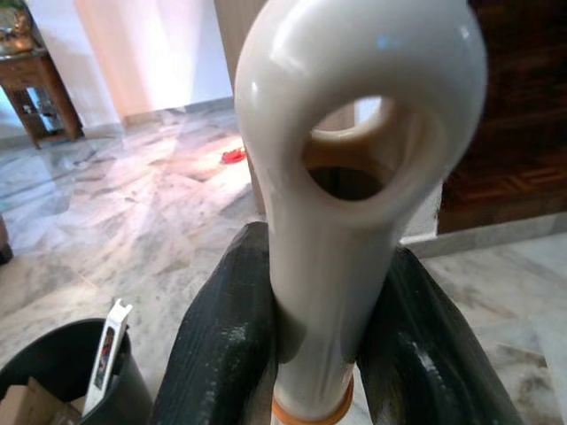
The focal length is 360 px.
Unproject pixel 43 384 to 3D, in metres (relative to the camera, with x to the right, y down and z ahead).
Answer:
(-0.540, 0.386, 0.794)

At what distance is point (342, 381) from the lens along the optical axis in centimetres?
8.7

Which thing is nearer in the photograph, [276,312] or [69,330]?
[276,312]

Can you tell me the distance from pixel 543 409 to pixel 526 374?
77mm

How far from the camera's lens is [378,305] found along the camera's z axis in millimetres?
72

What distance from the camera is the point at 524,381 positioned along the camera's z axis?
0.84 metres

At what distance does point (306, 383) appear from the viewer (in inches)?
3.25

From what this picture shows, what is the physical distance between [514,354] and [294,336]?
3.428ft

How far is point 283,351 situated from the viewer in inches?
2.91

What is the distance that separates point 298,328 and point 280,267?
0.01 meters

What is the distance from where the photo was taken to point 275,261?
0.06 meters

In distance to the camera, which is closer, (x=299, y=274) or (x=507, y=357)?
(x=299, y=274)

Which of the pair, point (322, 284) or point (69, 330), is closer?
point (322, 284)

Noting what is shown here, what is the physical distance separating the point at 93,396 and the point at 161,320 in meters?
0.41

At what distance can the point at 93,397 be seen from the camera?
2.346 ft

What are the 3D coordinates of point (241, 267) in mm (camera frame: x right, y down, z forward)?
(-9, 11, 69)

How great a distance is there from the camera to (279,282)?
0.06m
